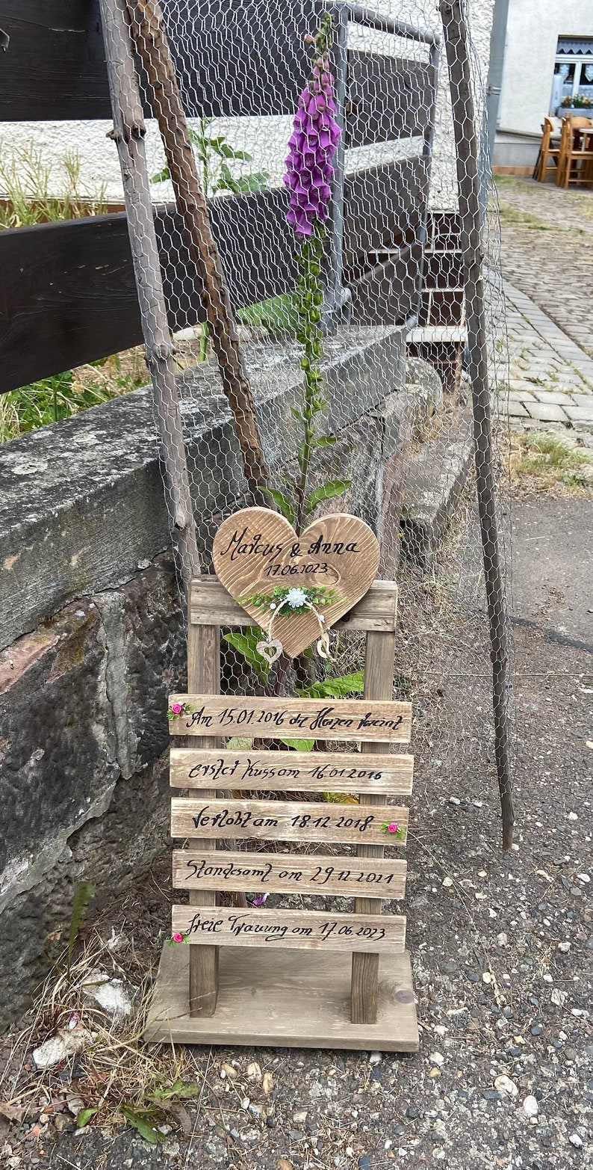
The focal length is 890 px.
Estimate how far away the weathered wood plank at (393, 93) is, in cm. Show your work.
Edge pixels: (369, 52), (369, 144)
Physical size ≈ 29.7 cm
Apparent size = 144 − 52 = 92 px
Depth = focal length × physical size ÷ apparent size = 890 × 29.7 ÷ 92 = 287.3 cm
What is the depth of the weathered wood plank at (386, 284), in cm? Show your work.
Edge pixels: (401, 248), (401, 324)
Physical size ≈ 28.3 cm
Apparent size = 324 − 248 = 76 px
Depth = focal length × physical size ÷ apparent size = 890 × 28.3 ÷ 76 = 331.4 cm
